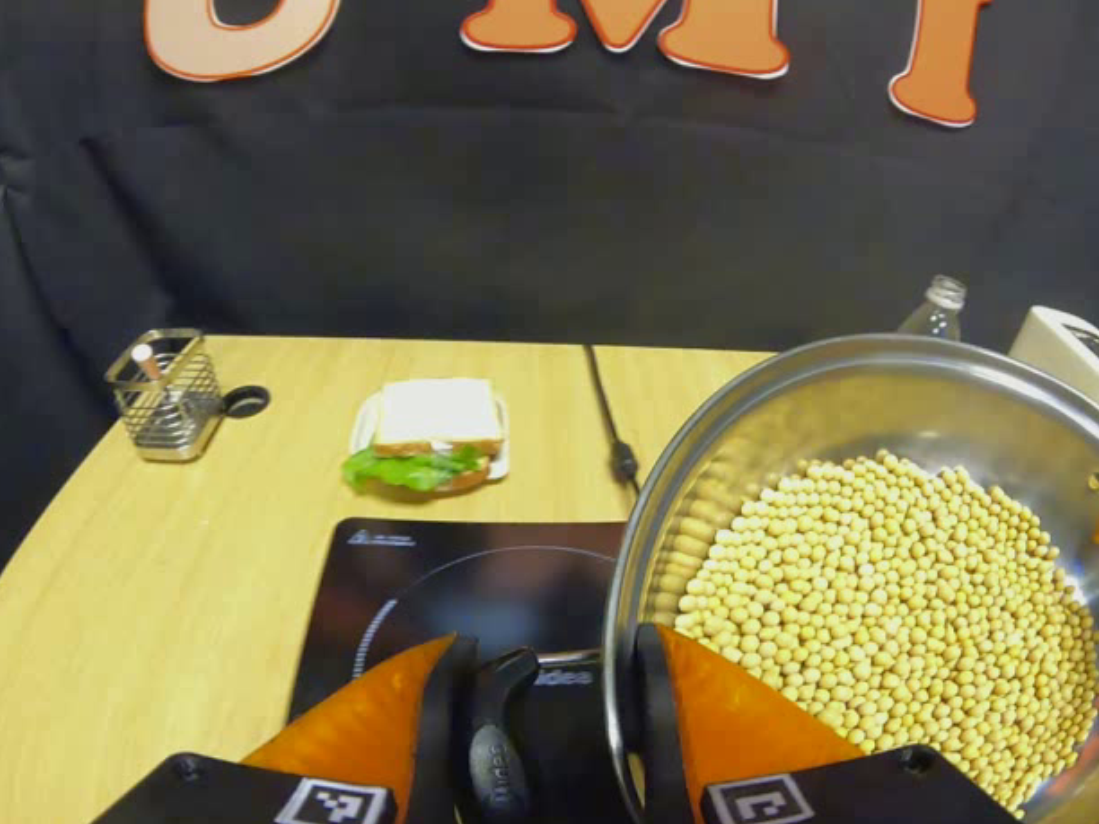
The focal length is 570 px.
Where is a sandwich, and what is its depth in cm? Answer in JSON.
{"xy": [439, 431], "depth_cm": 48.1}
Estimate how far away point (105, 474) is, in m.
0.456
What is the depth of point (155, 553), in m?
0.384
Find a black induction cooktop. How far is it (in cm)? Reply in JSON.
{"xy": [503, 584], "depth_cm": 34.0}
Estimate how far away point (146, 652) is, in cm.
30.0
